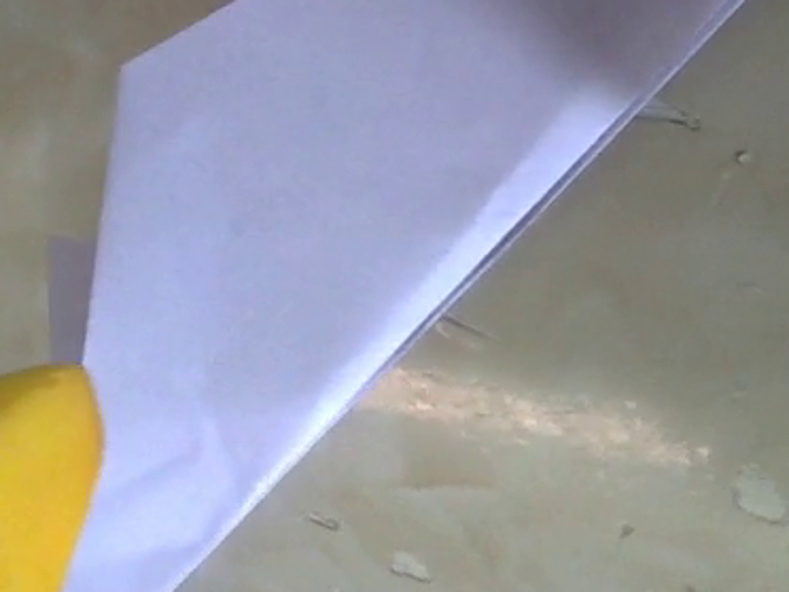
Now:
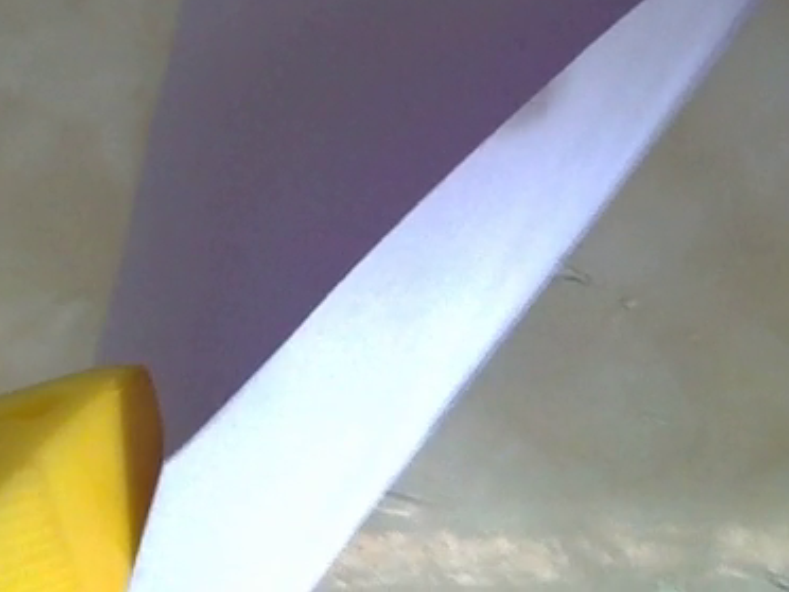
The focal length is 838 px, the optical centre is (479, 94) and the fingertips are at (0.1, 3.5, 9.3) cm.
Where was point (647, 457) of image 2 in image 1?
[745, 333]
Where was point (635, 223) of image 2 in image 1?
[761, 63]
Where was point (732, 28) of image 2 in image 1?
out of view
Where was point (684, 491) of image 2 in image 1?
[786, 373]
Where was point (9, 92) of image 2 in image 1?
out of view
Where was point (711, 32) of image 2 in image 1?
out of view
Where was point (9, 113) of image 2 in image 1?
out of view
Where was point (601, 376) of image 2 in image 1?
[700, 238]
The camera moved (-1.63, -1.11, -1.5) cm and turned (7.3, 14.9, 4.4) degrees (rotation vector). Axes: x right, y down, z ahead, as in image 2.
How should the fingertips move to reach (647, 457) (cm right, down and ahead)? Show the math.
Same point in image 1: (745, 333)
Lens distortion: small
With the camera's turn undone = (745, 333) rotated by (-7.3, -14.9, -4.4) degrees = (546, 425)
Disparity in x = 546 - 647 = -101 px
Pixels from centre = 546 - 479 = 67 px
Depth = (focal length · move right - pixels from centre · move ahead) / disparity = (838 · (-1.63) - 67 · (-1.5)) / (-101) = (-1365.94 - (-100.5)) / (-101) = -1265.44 / (-101) = 12.5 cm
Right of the camera = (x - centre x) · depth / focal length = (647 - 479) · 12.5 / 838 = 2.5 cm
Down from the camera = (y - centre y) · depth / focal length = (457 - 94) · 12.5 / 838 = 5.4 cm
From the fingertips = (right, down, depth) - fingertips = (2.5, 5.4, 12.5) - (0.1, 3.5, 9.3) = (2.4, 1.9, 3.2) cm
Would the fingertips close on that exact spot? no
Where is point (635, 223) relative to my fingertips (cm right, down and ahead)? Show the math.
Same point in image 1: (761, 63)
Lens distortion: small
With the camera's turn undone = (761, 63) rotated by (-7.3, -14.9, -4.4) degrees = (534, 157)
Disparity in x = 534 - 635 = -101 px
Pixels from centre = 534 - 479 = 55 px
Depth = (focal length · move right - pixels from centre · move ahead) / disparity = (838 · (-1.63) - 55 · (-1.5)) / (-101) = (-1365.94 - (-82.5)) / (-101) = -1283.44 / (-101) = 12.7 cm
Right of the camera = (x - centre x) · depth / focal length = (635 - 479) · 12.7 / 838 = 2.4 cm
Down from the camera = (y - centre y) · depth / focal length = (223 - 94) · 12.7 / 838 = 2.0 cm
From the fingertips = (right, down, depth) - fingertips = (2.4, 2.0, 12.7) - (0.1, 3.5, 9.3) = (2.3, -1.5, 3.4) cm
Would the fingertips close on that exact spot? no
